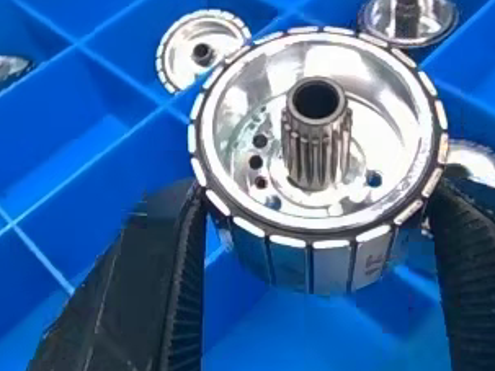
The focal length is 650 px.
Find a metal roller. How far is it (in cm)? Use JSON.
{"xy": [317, 147], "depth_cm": 9.7}
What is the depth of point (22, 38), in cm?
26.7
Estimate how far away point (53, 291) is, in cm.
20.6
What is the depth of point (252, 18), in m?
0.25
